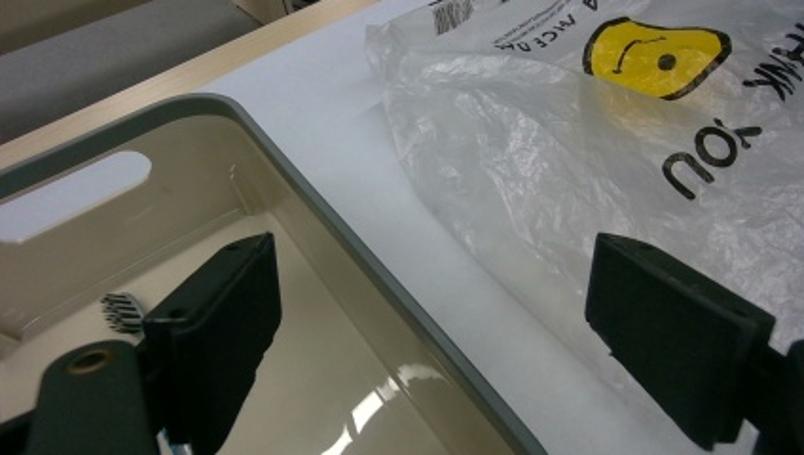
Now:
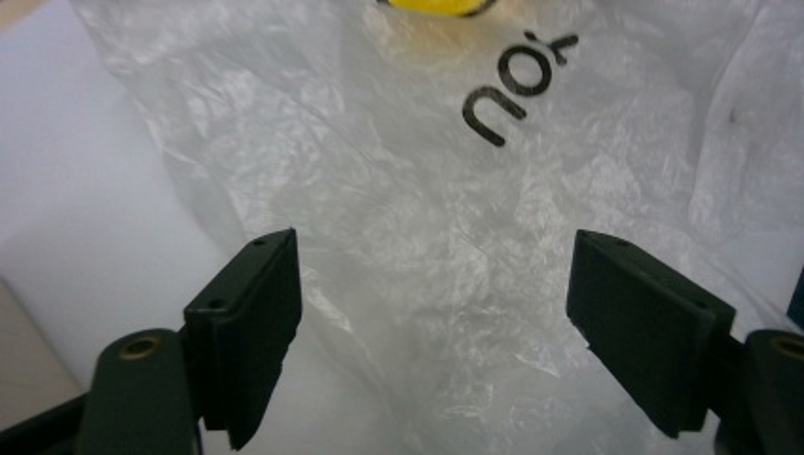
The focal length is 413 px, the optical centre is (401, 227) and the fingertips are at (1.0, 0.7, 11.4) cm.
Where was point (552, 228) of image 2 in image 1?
[737, 266]
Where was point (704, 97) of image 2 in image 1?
out of view
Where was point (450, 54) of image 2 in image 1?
[657, 124]
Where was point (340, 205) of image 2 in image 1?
[558, 220]
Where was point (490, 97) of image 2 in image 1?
[685, 161]
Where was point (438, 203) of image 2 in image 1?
[643, 230]
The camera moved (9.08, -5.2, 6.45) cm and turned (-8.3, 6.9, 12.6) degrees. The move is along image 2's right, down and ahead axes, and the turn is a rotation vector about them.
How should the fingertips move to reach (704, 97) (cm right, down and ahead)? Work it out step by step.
Same point in image 1: out of view, so can't triangulate
Estimated depth ≈ 20.8 cm
Right of the camera ≈ 15.4 cm
Down from the camera ≈ -6.7 cm
Offset = (right, down, depth) - fingertips = (15.4, -6.7, 20.8) - (1.0, 0.7, 11.4) = (14.4, -7.4, 9.4) cm
Between the fingers? no
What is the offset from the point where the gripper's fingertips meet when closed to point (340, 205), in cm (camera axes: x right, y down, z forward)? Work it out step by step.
Same point in image 1: (558, 220)
Lens distortion: small
Corrected for the turn = (558, 220) rotated by (8.3, -6.9, -12.6) degrees = (494, 133)
Disparity in x = 494 - 340 = 154 px
Pixels from centre = 494 - 401 = 93 px
Depth = (focal length × move right - pixels from centre × move ahead) / disparity = (413 × 9.08 - 93 × 6.45) / 154 = (3750.04 - 599.85) / 154 = 3150.19 / 154 = 20.5 cm
Right of the camera = (x - centre x) × depth / focal length = (340 - 401) × 20.5 / 413 = -3.0 cm
Down from the camera = (y - centre y) × depth / focal length = (205 - 227) × 20.5 / 413 = -1.1 cm
Offset = (right, down, depth) - fingertips = (-3.0, -1.1, 20.5) - (1.0, 0.7, 11.4) = (-4.0, -1.8, 9.1) cm
Between the fingers? no
